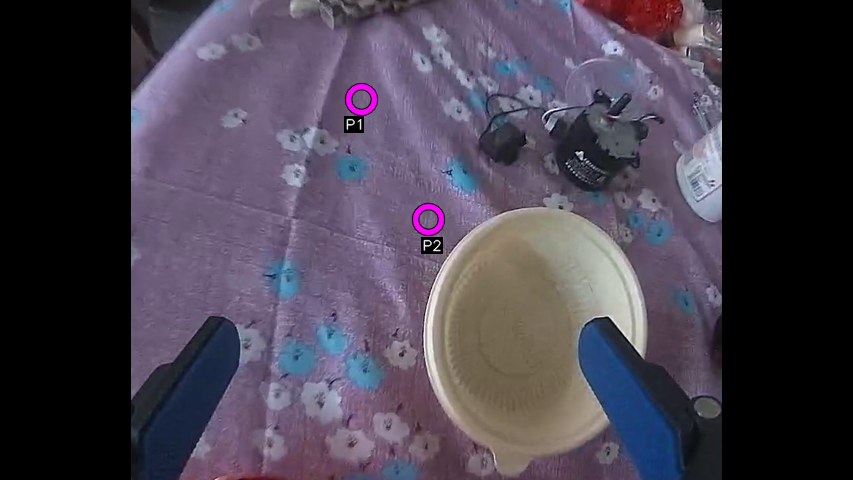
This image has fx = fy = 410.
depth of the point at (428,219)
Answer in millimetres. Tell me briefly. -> About 282mm from the camera.
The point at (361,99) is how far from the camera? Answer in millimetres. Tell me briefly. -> It's 308mm away.
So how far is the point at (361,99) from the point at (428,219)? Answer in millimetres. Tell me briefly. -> I get 114mm.
